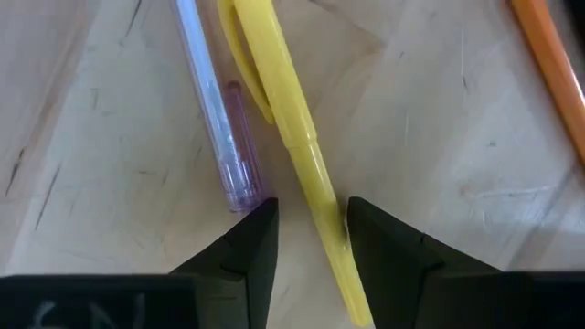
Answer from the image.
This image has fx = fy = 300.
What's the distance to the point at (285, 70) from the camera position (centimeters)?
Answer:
8.8
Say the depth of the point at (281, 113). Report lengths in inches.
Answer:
3.6
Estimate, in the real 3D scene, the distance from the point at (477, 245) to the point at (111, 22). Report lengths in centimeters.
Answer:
15.2
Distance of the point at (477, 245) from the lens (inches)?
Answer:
4.6
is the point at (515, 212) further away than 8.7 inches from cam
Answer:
no
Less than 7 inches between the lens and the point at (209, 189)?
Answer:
yes
